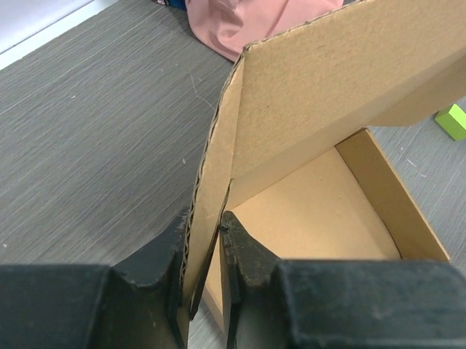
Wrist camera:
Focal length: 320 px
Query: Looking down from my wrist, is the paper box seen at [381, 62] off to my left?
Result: no
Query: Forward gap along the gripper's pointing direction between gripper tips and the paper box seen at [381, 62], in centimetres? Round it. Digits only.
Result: 3
